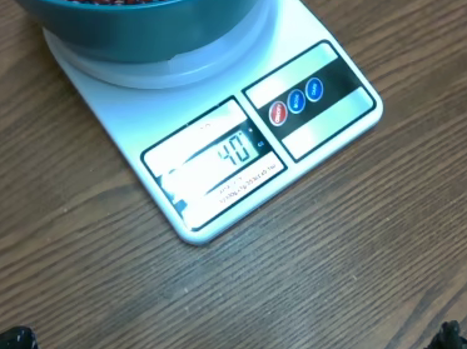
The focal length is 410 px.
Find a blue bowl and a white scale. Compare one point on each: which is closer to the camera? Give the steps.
Blue bowl: at (130, 33), depth ≈ 18.3 cm
White scale: at (225, 118), depth ≈ 24.3 cm
Depths: 18.3 < 24.3
Closer: blue bowl
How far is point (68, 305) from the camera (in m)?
0.23
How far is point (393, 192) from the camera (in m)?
0.26
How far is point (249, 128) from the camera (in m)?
0.24
